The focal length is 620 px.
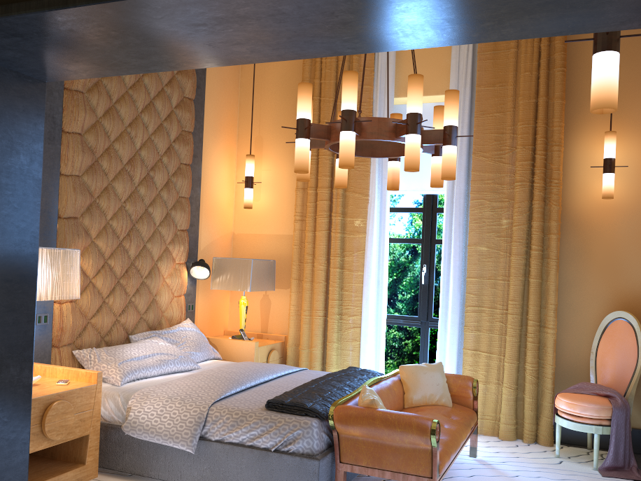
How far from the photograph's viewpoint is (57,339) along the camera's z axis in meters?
4.21

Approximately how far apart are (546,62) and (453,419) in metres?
3.03

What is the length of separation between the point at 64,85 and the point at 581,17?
3.58 meters

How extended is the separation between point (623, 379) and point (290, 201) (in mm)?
3378

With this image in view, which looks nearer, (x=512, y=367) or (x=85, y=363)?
(x=85, y=363)

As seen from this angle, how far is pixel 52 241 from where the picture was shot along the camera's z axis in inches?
165

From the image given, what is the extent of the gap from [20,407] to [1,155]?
1.01 m

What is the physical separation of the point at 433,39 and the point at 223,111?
4.57 metres

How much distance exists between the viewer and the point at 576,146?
17.2 ft

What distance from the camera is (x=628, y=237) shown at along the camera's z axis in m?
5.05

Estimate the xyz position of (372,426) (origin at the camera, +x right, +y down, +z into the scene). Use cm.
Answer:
(28, 102, 336)

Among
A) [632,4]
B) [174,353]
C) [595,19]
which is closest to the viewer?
[632,4]

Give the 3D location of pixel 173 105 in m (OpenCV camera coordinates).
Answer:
(-1.26, -1.15, 5.36)

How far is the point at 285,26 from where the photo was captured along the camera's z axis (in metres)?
1.89

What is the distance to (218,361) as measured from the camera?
17.5 feet

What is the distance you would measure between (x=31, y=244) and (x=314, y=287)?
11.5 feet

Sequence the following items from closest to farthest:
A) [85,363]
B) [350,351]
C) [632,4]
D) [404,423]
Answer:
[632,4] < [404,423] < [85,363] < [350,351]

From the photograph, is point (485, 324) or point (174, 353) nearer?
point (174, 353)

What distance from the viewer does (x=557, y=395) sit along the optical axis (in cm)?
473

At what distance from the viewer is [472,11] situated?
171cm

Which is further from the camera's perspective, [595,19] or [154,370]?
[154,370]

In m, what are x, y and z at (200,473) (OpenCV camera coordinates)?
(-0.71, 1.38, 3.62)

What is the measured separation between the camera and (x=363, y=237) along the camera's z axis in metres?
5.76
